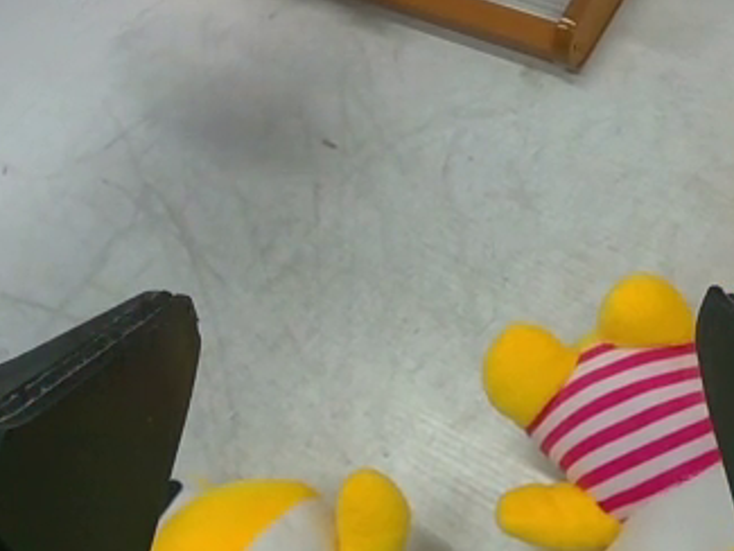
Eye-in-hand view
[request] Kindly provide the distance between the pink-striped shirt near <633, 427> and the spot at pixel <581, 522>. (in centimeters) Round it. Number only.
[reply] 4
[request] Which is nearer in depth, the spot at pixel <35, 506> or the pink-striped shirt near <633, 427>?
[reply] spot at pixel <35, 506>
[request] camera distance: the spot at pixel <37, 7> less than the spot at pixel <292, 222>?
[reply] no
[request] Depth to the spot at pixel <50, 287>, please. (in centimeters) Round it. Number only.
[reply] 56
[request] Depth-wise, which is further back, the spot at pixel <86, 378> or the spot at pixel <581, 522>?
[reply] spot at pixel <581, 522>
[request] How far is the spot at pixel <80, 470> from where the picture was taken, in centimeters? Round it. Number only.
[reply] 11
